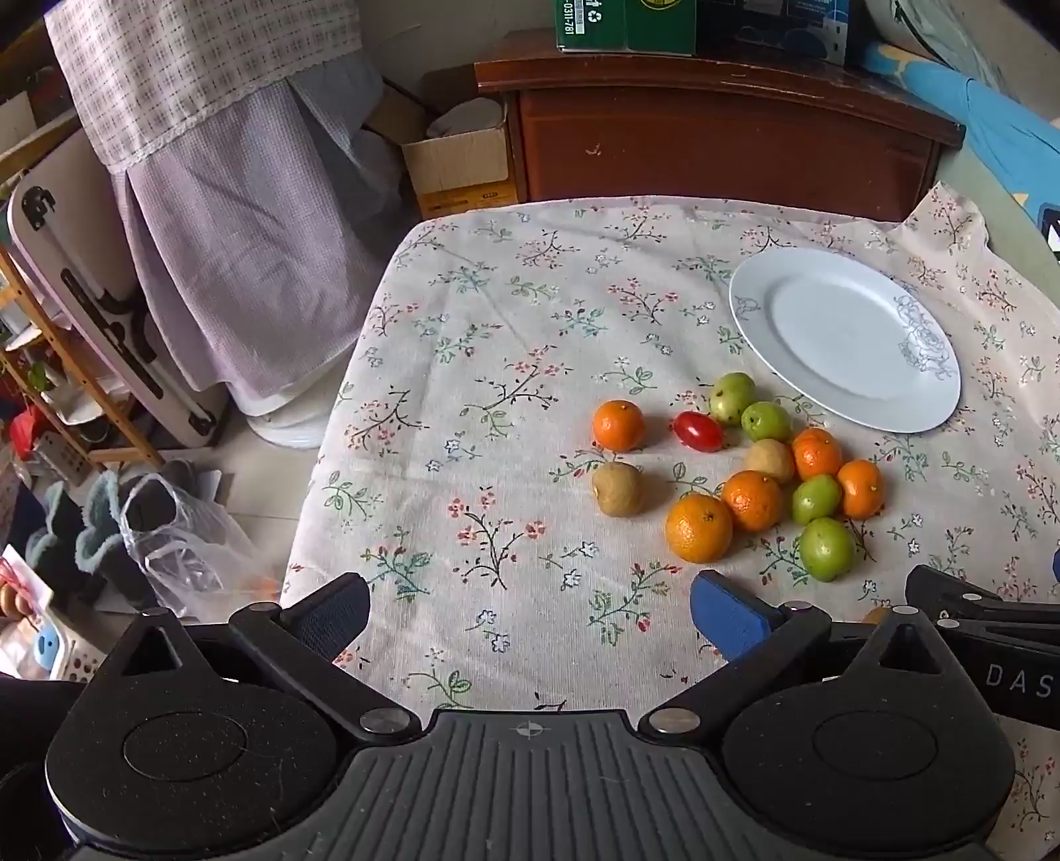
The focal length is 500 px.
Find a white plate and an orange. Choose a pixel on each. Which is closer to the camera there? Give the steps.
White plate: at (837, 330), depth ≈ 32.1 cm
Orange: at (697, 521), depth ≈ 22.4 cm
Depths: 22.4 < 32.1
Answer: orange
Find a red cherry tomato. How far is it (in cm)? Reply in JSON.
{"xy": [693, 428], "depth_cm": 27.0}
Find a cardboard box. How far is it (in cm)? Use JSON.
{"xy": [576, 34], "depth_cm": 29.2}
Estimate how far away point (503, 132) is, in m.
0.483
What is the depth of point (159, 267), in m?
0.453
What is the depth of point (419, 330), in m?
0.358
